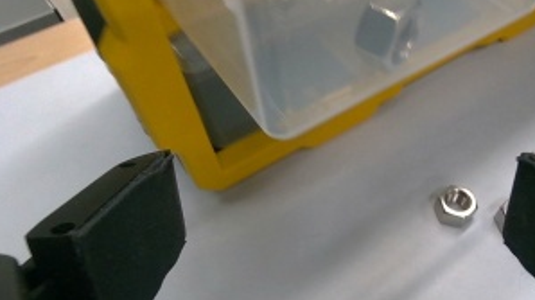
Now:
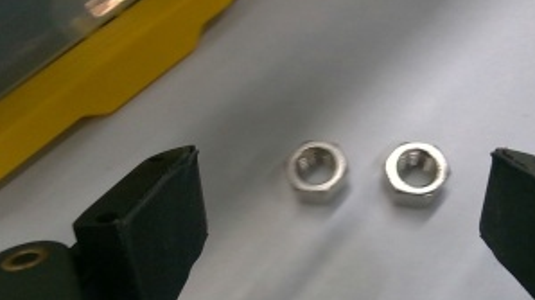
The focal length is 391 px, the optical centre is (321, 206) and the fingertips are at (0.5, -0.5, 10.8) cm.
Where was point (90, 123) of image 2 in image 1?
[303, 151]
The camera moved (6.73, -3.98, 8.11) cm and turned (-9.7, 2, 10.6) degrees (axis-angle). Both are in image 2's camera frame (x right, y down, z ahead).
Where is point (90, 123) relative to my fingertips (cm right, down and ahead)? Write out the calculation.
In image 1: (303, 151)
Lens distortion: small
Without the rotation = (303, 151) rotated by (9.7, -2, -10.6) degrees = (272, 87)
Shift in x = 272 - 90 = 182 px
Pixels from centre = 272 - 321 = -49 px
Depth = (focal length * move right - pixels from centre * move ahead) / shift = (391 * 6.73 - (-49) * 8.11) / 182 = (2631.43 - (-397.39)) / 182 = 3028.82 / 182 = 16.6 cm
Right of the camera = (x - centre x) * depth / focal length = (90 - 321) * 16.6 / 391 = -9.8 cm
Down from the camera = (y - centre y) * depth / focal length = (123 - 206) * 16.6 / 391 = -3.5 cm
Offset = (right, down, depth) - fingertips = (-9.8, -3.5, 16.6) - (0.5, -0.5, 10.8) = (-10.3, -3.0, 5.8) cm
Between the fingers? no
